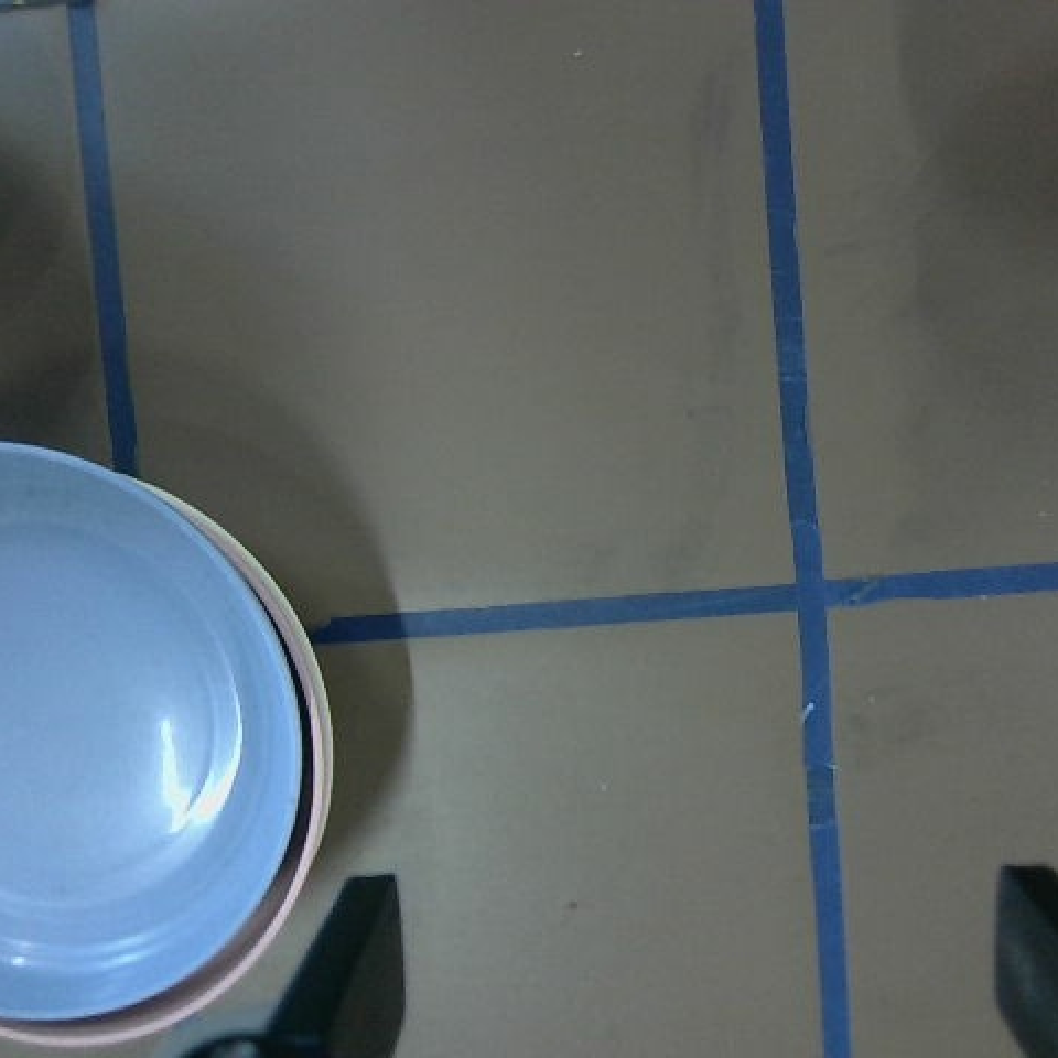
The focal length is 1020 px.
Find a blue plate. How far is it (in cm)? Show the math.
Pixel: (106, 761)
Edges: (104, 470), (104, 1010)
Size in the image = 1010 − 470 = 540 px
Real size ≈ 18.8 cm
Distance = focal length × real size ÷ size in the image = 1020 × 18.8 ÷ 540 = 35.5 cm
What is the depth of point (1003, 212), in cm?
34.8
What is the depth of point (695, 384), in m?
0.359
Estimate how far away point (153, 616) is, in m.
0.360
